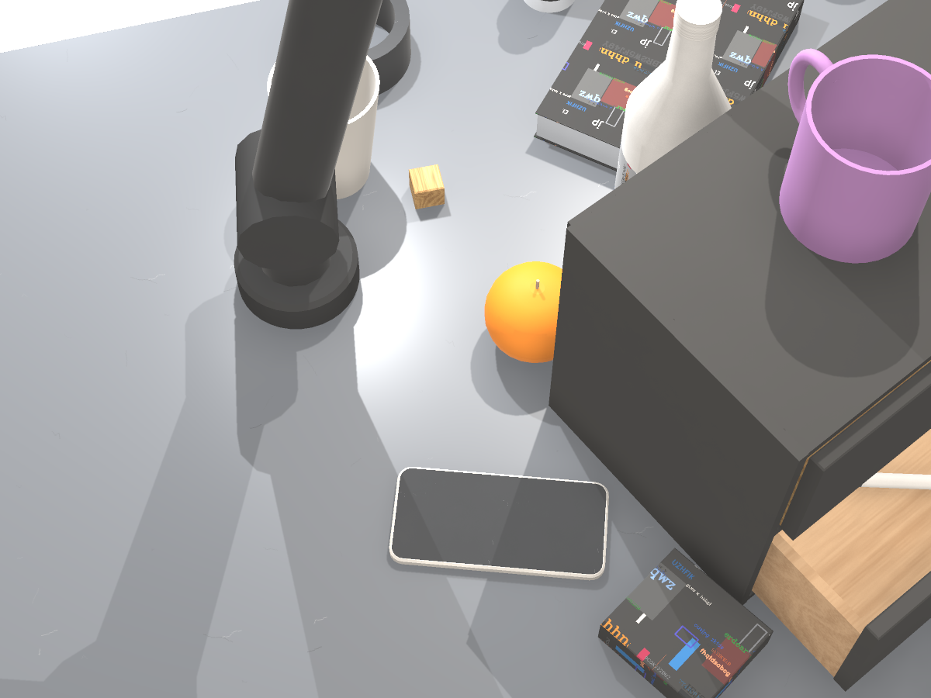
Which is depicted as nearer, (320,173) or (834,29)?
(320,173)

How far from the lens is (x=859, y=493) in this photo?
1240 mm

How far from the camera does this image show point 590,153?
139.4 centimetres

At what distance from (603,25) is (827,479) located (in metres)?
0.546

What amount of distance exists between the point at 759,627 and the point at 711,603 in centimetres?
3.7

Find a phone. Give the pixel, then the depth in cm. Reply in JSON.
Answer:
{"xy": [500, 523], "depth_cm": 123.0}

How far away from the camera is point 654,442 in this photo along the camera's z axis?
1157 millimetres

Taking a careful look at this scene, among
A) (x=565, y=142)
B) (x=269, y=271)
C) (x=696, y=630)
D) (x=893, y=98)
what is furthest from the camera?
(x=565, y=142)

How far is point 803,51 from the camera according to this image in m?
1.046

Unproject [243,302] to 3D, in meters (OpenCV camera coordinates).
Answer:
(-0.176, -0.037, 1.331)

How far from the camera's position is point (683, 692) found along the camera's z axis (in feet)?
3.769

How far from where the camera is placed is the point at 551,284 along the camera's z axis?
125.7 centimetres

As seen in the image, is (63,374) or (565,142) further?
(565,142)

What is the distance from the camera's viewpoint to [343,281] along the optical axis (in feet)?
4.265

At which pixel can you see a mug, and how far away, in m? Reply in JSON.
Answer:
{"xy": [866, 133], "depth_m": 1.080}

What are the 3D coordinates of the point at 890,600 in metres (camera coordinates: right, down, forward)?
(0.280, 0.166, 1.108)

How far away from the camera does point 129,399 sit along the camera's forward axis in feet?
4.228

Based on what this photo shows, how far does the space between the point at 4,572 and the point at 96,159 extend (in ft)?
1.206

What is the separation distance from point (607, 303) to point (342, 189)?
353 millimetres
